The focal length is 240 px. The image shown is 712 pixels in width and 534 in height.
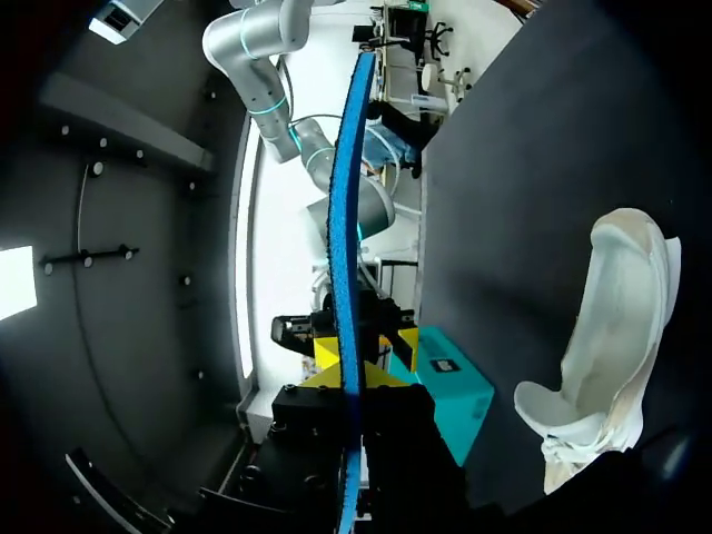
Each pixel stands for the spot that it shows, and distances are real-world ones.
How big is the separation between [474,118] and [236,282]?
306.0 cm

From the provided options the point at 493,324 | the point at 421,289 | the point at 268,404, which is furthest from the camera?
the point at 268,404

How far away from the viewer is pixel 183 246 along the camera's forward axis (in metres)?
2.53

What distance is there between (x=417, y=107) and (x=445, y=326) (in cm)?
331.0

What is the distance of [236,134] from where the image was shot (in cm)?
265.0

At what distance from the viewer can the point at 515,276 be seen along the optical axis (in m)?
0.33

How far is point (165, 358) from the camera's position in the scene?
205.6 cm

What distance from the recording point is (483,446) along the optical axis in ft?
1.02

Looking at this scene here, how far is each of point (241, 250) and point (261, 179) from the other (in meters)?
1.11

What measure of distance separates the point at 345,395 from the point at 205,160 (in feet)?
11.24

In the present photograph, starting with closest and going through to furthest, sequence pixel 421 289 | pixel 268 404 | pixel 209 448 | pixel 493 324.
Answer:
pixel 493 324 < pixel 421 289 < pixel 209 448 < pixel 268 404

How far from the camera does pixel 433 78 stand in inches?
61.81

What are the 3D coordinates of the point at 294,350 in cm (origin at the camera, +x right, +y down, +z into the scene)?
(-65.7, 85.4, 242.3)

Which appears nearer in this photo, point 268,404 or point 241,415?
point 241,415

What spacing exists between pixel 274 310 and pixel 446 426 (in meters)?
3.22

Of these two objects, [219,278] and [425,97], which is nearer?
[425,97]

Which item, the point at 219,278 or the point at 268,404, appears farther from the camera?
the point at 268,404

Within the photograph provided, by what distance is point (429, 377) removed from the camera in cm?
39.7

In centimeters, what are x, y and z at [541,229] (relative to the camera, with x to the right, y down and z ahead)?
(27.5, -6.4, 26.1)

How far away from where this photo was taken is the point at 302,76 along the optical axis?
2795mm

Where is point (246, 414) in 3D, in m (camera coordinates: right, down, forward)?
(-1.629, 2.136, 2.817)

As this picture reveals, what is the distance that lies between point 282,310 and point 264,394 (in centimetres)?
156.3

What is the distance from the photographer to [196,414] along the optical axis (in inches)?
94.62
